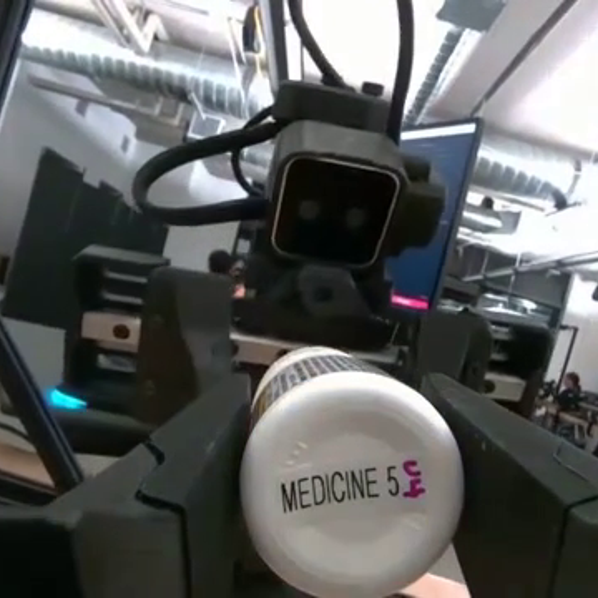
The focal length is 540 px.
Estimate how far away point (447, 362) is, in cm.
18.0
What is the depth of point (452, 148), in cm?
90.1
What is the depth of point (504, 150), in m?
4.294
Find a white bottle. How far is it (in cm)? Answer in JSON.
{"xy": [352, 459], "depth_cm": 8.1}
